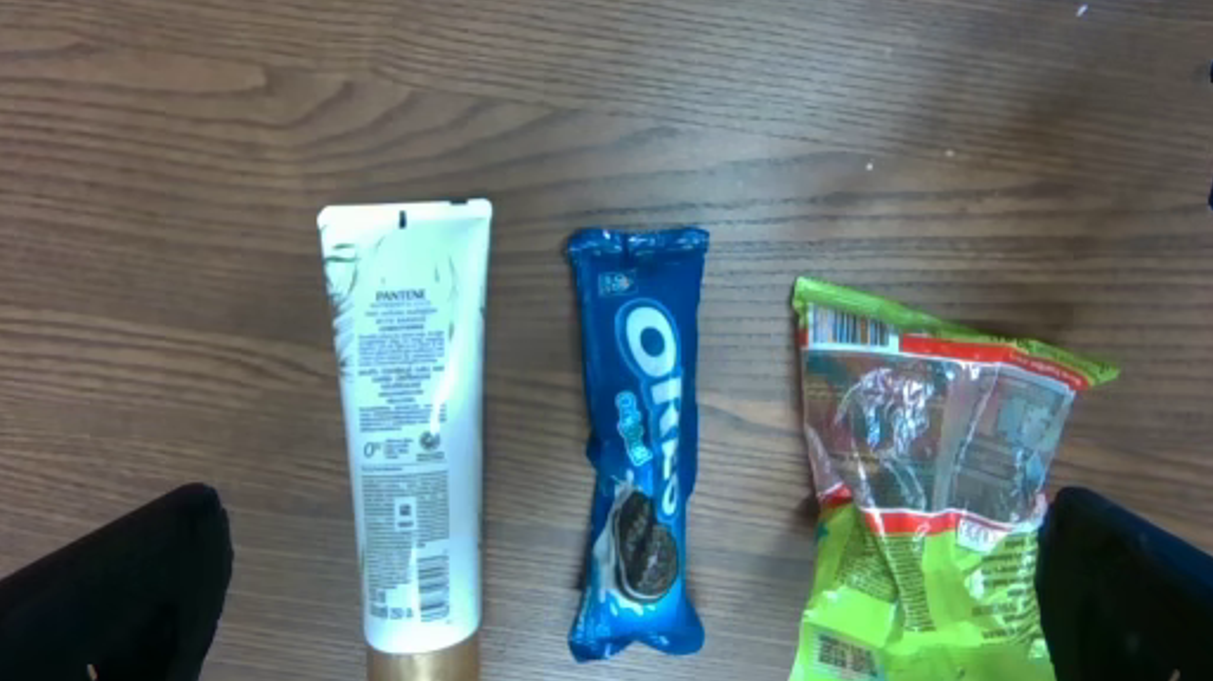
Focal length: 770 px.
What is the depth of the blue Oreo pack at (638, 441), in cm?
33.1
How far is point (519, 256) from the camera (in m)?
0.354
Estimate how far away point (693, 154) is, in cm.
35.3
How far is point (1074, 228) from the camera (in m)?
0.359
